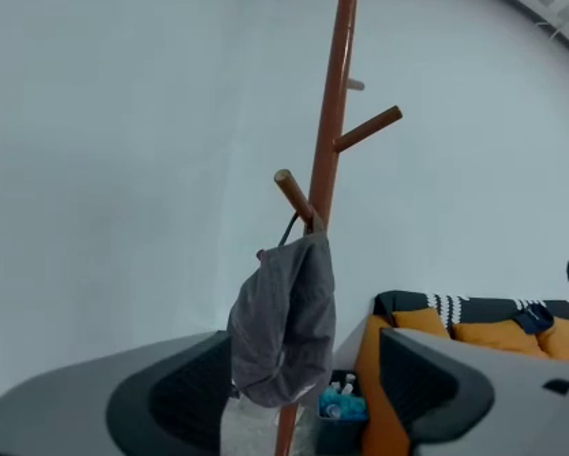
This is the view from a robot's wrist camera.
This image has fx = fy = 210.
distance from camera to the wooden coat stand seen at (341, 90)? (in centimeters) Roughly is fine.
24
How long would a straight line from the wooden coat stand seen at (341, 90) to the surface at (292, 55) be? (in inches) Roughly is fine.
26
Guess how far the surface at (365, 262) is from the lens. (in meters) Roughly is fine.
0.76
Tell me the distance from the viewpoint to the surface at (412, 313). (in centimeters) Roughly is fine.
67
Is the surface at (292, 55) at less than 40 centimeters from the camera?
no
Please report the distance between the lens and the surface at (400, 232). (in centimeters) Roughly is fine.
72
